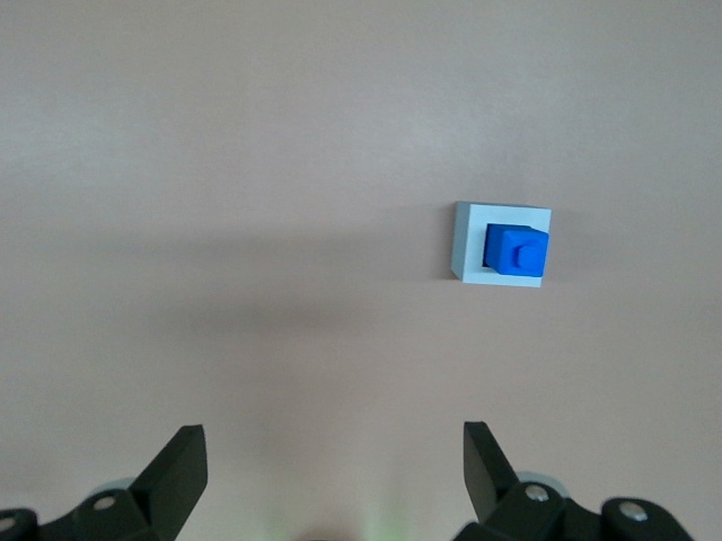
What is the distance that the fingertips are from the small bright-blue plastic block near x=514, y=253 (centimetres)? Format: JSON
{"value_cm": 34.7}
